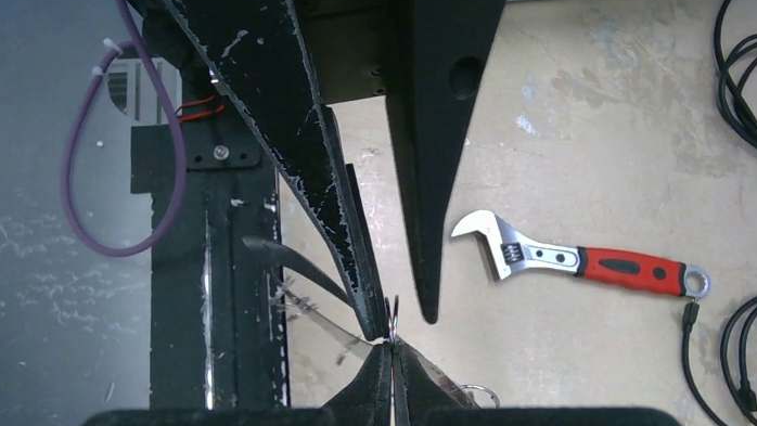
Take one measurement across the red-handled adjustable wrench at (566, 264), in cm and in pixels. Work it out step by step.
Actual span ≈ 23.9 cm
Opposite edges: (452, 234), (689, 297)
Span in the image = sqrt((689 - 452)^2 + (297 - 234)^2) = 245 px
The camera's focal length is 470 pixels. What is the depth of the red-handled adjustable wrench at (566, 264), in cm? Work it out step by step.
Distance from the camera = focal length * actual span / span in the image = 470 * 23.9 / 245 = 45.8 cm
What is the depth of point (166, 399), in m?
0.388
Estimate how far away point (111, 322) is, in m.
0.397
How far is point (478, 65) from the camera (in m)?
0.098
